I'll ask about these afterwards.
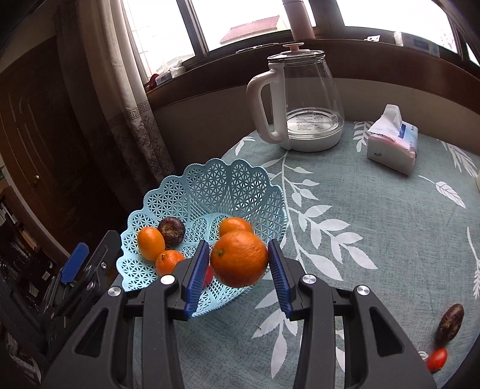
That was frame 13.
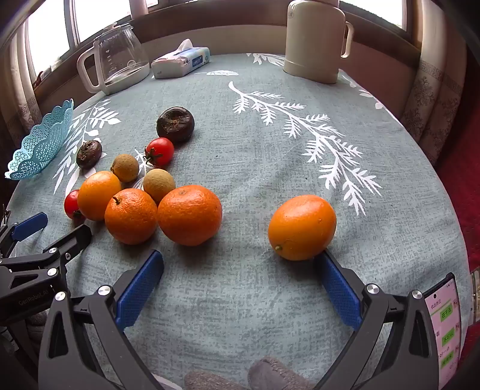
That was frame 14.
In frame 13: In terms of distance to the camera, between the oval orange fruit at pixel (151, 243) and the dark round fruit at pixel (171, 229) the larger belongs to the dark round fruit.
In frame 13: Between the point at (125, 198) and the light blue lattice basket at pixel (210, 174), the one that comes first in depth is the light blue lattice basket at pixel (210, 174).
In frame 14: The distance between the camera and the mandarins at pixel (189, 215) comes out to 3.8 inches.
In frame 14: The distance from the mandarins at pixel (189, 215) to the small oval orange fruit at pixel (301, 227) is 2.3 inches.
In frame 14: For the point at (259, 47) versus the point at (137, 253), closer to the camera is the point at (137, 253).
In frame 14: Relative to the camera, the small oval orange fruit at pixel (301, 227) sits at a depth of 3.5 inches.
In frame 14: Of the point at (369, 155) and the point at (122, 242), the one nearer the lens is the point at (122, 242).
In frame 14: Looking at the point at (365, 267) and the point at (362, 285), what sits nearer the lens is the point at (362, 285).
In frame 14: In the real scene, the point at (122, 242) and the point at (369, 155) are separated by 9.7 inches, point to point.
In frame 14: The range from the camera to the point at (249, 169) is 6.0 inches.
